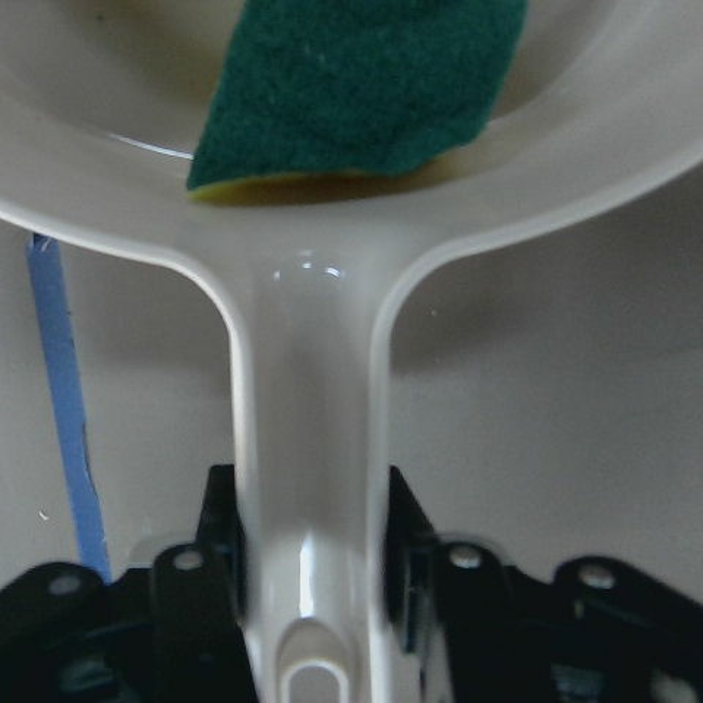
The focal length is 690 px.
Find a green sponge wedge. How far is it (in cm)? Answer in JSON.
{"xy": [336, 87], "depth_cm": 14.8}
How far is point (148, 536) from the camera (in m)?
0.23
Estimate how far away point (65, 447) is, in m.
0.22
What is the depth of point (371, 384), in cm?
13.8
